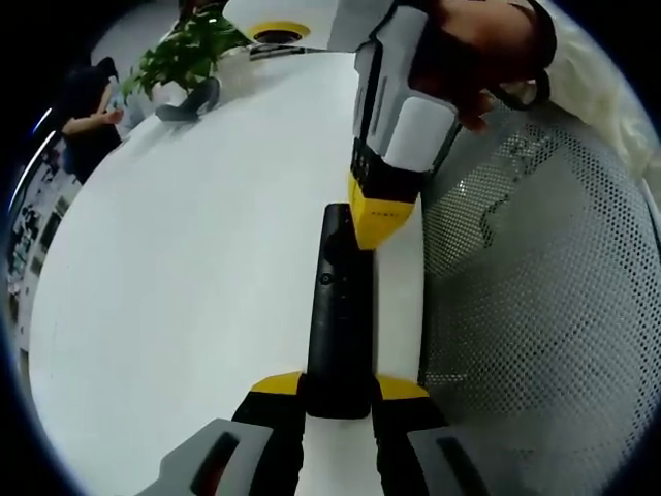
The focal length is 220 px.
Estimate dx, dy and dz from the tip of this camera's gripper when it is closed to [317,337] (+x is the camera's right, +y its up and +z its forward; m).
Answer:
(-0.012, 0.006, 0.005)

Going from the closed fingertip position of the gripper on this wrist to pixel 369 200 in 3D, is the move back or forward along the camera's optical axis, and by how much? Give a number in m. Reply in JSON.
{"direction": "back", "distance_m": 0.026}

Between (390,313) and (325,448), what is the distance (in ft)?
0.341

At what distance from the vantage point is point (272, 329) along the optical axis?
140mm

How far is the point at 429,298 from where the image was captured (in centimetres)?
16.2

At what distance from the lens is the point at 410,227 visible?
0.584ft

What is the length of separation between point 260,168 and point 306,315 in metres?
0.174

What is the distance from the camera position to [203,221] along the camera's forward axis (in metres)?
0.184

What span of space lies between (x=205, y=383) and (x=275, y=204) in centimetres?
16.4

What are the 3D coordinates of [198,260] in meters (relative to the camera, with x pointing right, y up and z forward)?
(-0.126, 0.003, 0.164)

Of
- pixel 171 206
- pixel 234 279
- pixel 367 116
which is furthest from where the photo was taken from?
pixel 171 206

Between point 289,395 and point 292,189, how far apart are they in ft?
0.587

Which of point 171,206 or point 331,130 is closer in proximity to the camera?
point 171,206

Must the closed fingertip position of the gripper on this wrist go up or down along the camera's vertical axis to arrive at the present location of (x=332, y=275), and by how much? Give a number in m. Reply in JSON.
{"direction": "up", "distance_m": 0.043}

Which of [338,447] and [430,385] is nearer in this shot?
[338,447]

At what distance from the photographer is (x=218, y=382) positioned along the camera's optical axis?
11.9 centimetres

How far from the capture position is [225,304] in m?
0.147

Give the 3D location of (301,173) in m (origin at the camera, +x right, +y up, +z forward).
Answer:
(-0.043, 0.096, 0.212)

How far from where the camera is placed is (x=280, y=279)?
0.157m

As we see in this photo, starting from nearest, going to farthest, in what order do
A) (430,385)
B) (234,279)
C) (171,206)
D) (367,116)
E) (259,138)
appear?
(367,116), (430,385), (234,279), (171,206), (259,138)

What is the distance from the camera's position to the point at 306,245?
17.1cm

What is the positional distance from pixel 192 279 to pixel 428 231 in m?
0.215

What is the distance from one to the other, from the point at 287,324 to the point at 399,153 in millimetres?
122

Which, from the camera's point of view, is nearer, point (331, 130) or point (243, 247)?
point (243, 247)

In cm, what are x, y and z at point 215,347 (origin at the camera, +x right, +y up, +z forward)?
(-9.1, -6.0, 13.1)

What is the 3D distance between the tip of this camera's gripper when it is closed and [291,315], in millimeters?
41

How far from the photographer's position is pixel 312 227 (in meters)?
0.179
